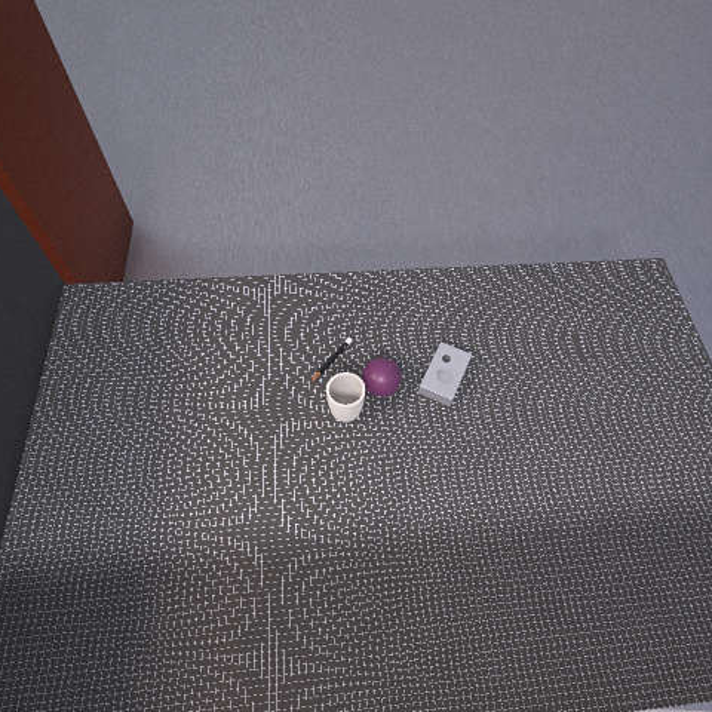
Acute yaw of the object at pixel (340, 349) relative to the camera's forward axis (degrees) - 36 deg
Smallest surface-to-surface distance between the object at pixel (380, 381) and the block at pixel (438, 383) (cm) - 3 cm
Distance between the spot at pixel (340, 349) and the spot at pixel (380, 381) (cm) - 12 cm
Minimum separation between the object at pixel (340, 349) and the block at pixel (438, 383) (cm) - 15 cm
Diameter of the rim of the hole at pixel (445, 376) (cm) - 3 cm
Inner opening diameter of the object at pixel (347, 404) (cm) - 5 cm
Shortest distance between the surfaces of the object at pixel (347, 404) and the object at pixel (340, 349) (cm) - 5 cm
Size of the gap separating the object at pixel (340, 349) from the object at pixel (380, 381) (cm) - 6 cm
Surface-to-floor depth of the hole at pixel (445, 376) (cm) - 1 cm
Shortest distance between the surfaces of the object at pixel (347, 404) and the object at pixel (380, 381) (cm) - 1 cm
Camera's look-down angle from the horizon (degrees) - 59 deg
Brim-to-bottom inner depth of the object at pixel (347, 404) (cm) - 6 cm
